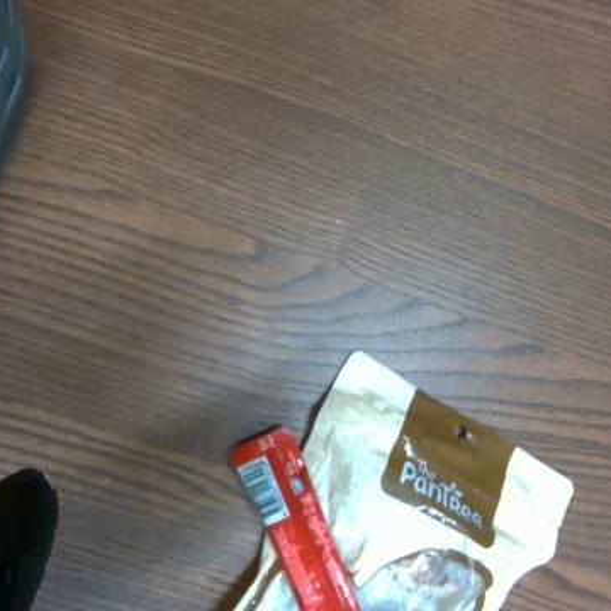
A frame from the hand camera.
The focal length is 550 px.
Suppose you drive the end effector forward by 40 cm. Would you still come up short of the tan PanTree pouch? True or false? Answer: False
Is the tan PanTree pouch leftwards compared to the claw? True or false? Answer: False
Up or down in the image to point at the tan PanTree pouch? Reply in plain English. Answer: In the camera picture, the jaws need to travel toward the tan PanTree pouch by going down.
